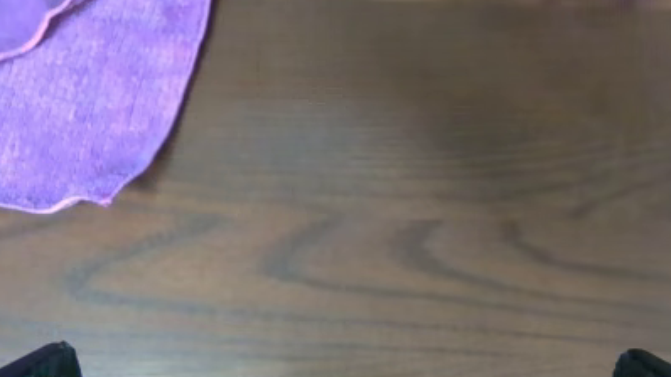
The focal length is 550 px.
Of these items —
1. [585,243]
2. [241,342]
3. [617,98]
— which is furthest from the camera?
[617,98]

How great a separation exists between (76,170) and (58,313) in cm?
9.9

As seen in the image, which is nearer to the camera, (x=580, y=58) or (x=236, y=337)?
(x=236, y=337)

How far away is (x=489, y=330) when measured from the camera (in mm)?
381

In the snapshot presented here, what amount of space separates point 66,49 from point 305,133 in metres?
0.19

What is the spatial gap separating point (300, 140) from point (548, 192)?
0.19 metres

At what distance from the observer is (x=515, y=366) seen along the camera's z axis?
1.233ft

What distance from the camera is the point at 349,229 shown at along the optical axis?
15.45 inches

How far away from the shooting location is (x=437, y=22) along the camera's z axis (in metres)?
0.44

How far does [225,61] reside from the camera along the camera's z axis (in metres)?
0.42

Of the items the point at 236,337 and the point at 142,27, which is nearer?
the point at 236,337

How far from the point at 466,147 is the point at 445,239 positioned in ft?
0.24

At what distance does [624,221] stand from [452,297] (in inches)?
5.71

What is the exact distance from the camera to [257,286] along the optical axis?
0.38 m

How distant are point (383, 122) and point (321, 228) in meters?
0.09

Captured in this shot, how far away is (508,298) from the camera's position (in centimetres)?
38.6

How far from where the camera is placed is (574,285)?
39.1cm

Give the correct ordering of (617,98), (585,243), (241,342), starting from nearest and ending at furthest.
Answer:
(241,342) → (585,243) → (617,98)

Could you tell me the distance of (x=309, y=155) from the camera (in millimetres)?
404

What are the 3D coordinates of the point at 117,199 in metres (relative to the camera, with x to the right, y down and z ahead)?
(-0.154, 0.008, 0.388)

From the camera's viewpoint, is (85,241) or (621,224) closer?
(85,241)

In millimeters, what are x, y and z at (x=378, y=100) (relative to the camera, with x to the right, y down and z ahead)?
(33, -67, 418)

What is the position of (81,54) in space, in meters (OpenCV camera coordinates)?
(-0.190, -0.100, 0.410)
